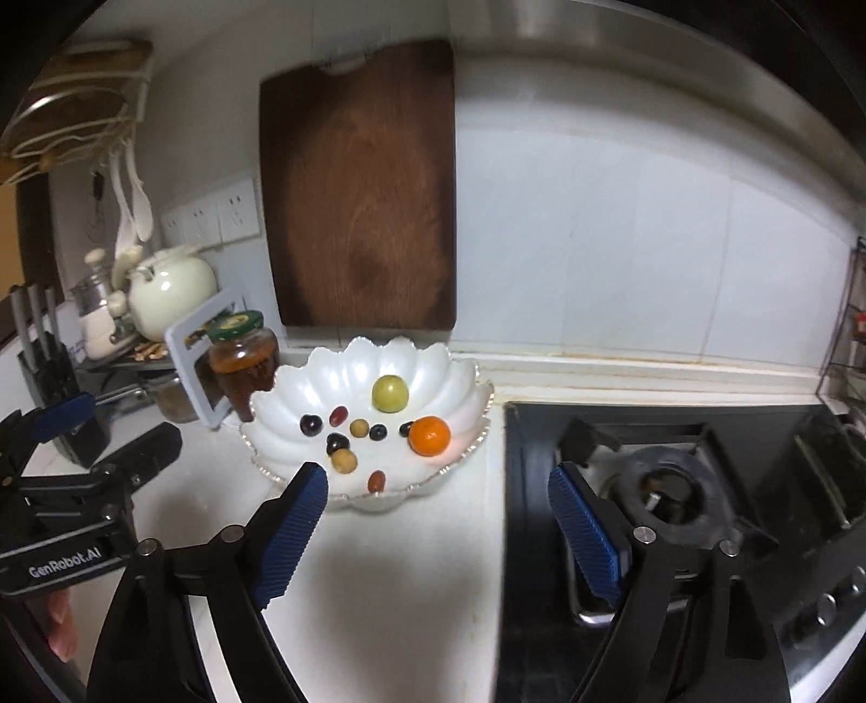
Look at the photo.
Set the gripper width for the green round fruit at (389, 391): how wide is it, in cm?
4.7 cm.
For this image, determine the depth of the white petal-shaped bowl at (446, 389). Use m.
0.435 m.
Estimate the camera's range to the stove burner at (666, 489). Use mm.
237 mm.
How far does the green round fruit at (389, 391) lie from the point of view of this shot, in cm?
41.4 cm.
